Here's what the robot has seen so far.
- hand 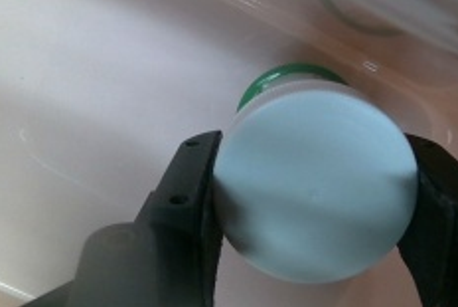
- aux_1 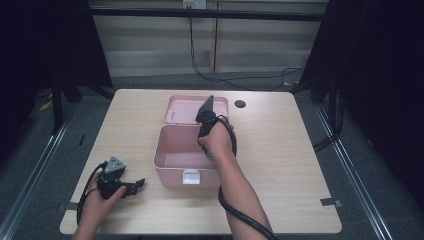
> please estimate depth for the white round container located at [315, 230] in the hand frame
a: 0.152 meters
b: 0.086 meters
b
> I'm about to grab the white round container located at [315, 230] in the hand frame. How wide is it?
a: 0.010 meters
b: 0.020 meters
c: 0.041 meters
c
